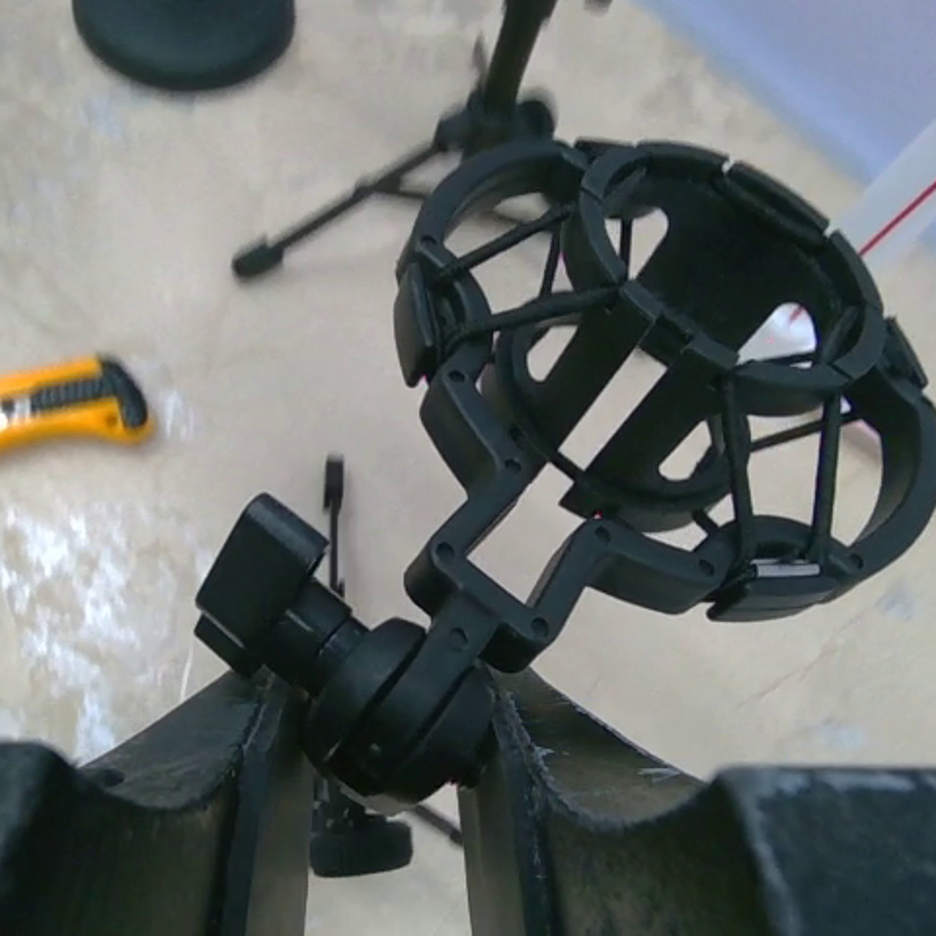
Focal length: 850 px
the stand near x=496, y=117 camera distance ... 34.3 centimeters
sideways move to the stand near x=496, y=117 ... 4.2 centimeters to the right
